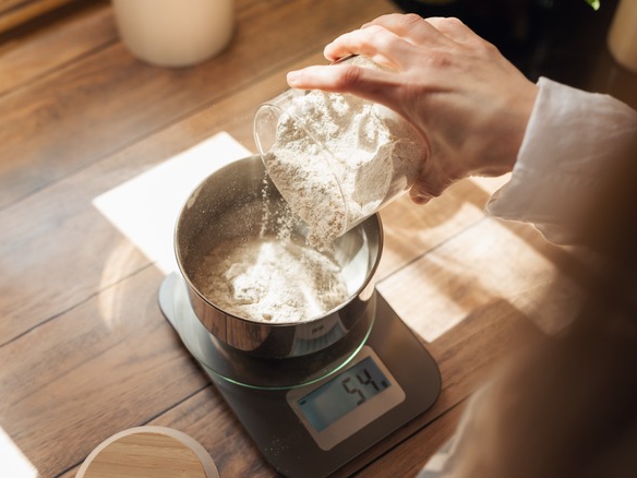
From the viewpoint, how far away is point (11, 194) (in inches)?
41.4

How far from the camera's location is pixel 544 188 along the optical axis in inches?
25.2

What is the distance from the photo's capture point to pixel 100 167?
1.08 m

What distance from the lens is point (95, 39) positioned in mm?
1241

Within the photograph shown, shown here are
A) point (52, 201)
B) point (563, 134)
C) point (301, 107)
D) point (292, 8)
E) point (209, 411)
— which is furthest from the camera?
point (292, 8)

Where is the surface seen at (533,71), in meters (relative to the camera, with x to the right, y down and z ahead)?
(0.38, -0.29, 1.33)

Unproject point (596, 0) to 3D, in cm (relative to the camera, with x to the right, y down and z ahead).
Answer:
(39, -33, 106)

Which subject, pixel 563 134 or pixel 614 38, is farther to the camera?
pixel 614 38

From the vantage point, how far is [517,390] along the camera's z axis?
27 centimetres

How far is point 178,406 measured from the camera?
0.89 meters

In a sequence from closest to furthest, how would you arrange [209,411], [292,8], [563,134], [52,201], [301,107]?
[563,134], [301,107], [209,411], [52,201], [292,8]

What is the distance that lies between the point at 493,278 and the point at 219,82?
52 cm

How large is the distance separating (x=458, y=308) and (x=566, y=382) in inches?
28.7

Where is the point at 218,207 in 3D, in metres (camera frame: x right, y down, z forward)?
(-0.12, -0.04, 0.89)

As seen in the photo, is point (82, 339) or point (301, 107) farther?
point (82, 339)

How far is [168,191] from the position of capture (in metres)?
1.06

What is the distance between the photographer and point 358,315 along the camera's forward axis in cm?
82

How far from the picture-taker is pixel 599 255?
0.23 m

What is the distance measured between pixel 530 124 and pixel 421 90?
10cm

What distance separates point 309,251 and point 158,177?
11.3 inches

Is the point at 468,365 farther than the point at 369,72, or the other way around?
the point at 468,365

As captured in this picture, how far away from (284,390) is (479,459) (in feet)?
1.86

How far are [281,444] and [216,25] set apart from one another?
2.18ft
